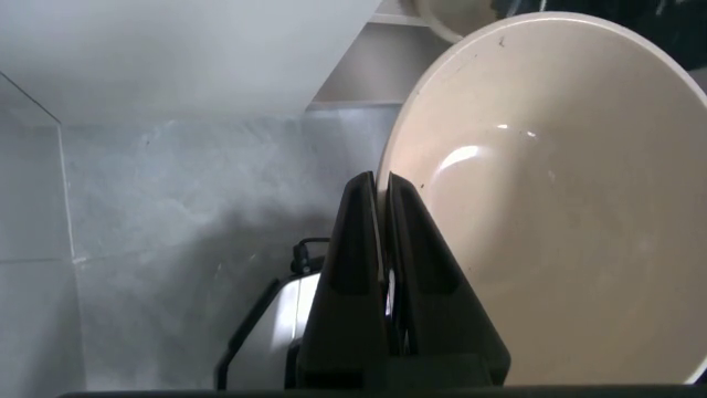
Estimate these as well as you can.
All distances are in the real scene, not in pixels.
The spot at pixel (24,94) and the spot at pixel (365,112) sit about 26 inches from each other.
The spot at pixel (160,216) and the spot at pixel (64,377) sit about 12 inches from each other.
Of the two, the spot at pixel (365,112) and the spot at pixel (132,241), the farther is the spot at pixel (365,112).
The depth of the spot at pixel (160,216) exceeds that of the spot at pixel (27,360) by 10 inches.
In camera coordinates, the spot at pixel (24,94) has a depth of 18 inches.
